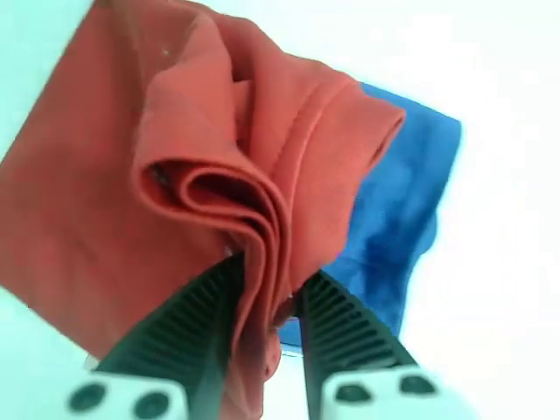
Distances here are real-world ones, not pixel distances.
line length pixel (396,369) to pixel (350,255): 0.13 meters
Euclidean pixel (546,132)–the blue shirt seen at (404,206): 0.10 meters
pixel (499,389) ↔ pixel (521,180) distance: 0.14 meters
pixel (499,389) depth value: 0.26 meters
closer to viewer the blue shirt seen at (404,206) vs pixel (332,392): Pixel (332,392)
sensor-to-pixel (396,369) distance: 0.08 meters
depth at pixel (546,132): 0.23 meters
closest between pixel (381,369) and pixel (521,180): Pixel (381,369)
